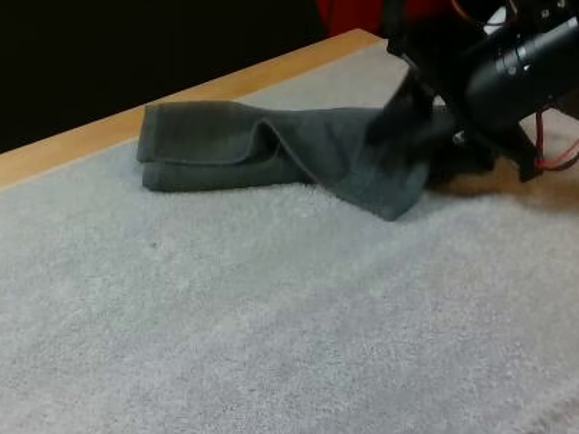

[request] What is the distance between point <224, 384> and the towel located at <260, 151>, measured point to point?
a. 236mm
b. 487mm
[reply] a
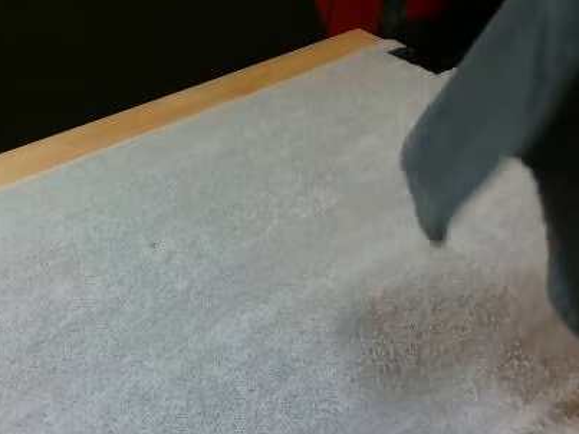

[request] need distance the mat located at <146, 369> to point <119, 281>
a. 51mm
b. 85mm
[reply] b
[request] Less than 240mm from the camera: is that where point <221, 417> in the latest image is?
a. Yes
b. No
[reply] b
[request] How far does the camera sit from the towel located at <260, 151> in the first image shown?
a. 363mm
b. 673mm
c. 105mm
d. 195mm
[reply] b
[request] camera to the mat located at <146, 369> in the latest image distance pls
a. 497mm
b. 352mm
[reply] a
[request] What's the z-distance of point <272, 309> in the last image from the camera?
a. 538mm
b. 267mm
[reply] a
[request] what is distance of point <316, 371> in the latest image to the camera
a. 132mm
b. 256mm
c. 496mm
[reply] c
